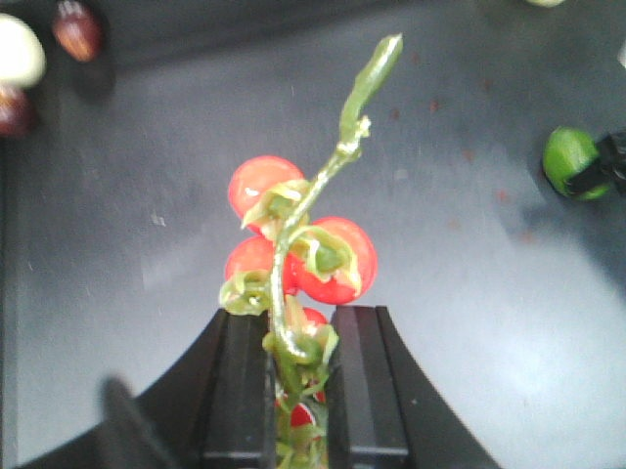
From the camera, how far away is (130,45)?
66.3 centimetres

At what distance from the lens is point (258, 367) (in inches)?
3.73

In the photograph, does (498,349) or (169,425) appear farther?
(498,349)

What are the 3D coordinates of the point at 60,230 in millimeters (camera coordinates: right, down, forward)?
(-265, 18, 541)

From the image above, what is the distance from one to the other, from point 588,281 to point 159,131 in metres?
0.496

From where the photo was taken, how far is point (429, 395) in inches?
3.47

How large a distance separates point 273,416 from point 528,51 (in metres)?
0.644

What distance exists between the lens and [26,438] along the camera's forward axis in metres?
0.440

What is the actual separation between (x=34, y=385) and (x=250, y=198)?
43.5 centimetres

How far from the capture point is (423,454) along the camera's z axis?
0.073 metres

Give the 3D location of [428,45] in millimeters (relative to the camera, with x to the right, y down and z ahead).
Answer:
(166, -217, 625)

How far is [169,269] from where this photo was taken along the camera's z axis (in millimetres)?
508

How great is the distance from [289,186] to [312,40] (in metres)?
0.567

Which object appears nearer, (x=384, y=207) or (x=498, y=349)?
(x=498, y=349)

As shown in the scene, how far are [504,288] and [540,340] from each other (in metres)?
0.055

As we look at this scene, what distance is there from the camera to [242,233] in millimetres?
521

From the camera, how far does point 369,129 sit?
572 millimetres

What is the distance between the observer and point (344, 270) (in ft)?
0.400

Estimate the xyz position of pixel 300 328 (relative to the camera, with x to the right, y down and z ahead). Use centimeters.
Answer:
(0.0, 2.6, 10.8)

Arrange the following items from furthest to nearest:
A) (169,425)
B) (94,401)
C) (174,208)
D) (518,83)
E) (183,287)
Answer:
(518,83), (174,208), (183,287), (94,401), (169,425)

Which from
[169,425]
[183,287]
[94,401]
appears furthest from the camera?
[183,287]

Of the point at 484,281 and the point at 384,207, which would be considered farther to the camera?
the point at 384,207

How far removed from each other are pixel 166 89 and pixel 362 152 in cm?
26.7
